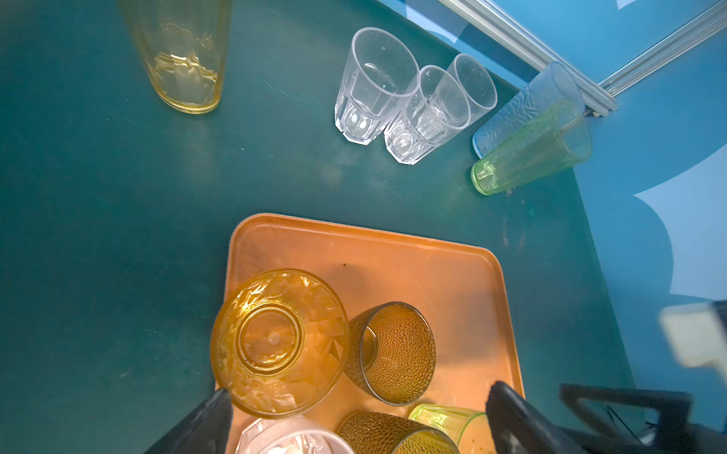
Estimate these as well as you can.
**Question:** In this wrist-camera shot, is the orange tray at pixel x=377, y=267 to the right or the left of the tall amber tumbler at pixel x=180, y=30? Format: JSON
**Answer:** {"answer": "right"}

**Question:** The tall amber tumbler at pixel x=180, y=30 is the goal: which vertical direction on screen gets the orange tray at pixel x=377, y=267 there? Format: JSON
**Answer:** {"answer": "up"}

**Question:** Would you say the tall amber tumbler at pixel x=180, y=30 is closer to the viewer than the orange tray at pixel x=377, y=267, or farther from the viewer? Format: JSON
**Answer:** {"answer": "closer"}

